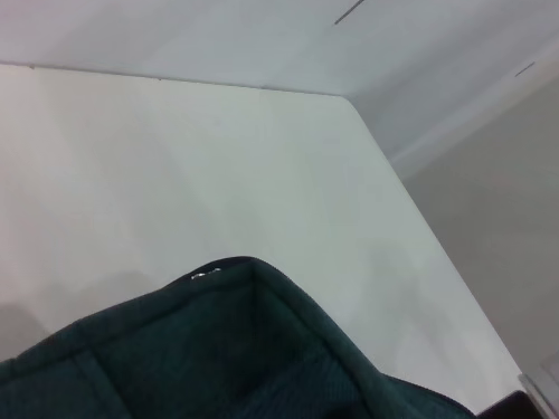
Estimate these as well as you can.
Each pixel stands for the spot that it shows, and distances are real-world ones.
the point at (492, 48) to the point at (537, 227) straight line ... 0.578 m
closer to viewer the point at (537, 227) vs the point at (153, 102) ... The point at (153, 102)
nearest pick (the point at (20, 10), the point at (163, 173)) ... The point at (20, 10)
